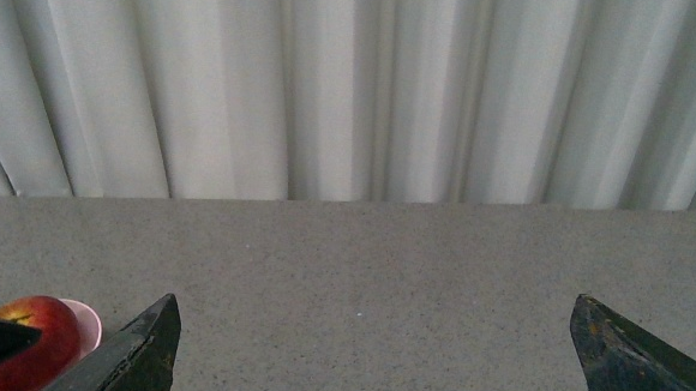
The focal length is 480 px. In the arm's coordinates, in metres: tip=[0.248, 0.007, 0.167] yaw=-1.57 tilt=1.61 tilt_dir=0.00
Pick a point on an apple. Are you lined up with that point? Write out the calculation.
Apple: pixel (33, 344)
Spot straight below the gripper: below the image
Error right in the image ≈ -0.235 m
Error up in the image ≈ 0.188 m
Image right, in the arm's axes = (cos(yaw), sin(yaw)) = (cos(-1.57), sin(-1.57)) = (0.001, -1.000)
Image up, in the arm's axes = (-sin(yaw), cos(yaw)) = (1.000, 0.001)
Move = error right × image right + error up × image up = -0.235 × (0.001, -1.000) + 0.188 × (1.000, 0.001) = (0.188, 0.235) m
Target = tip + move = (0.248, 0.007) + (0.188, 0.235) = (0.436, 0.242) m
Length of the move = √(0.188² + 0.235²) = 0.301 m
Lined up (within 0.02 m)? 0.301 ≥ 0.02, so no
